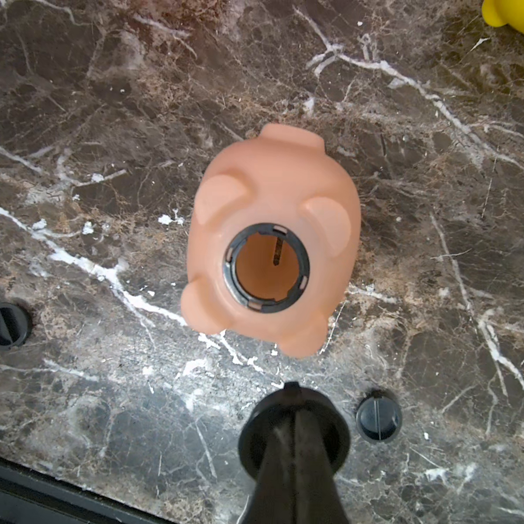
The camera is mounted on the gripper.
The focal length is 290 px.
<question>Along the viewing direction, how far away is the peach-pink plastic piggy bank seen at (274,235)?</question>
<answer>Its depth is about 14.7cm.</answer>
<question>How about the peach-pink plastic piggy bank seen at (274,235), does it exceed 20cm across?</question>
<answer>no</answer>
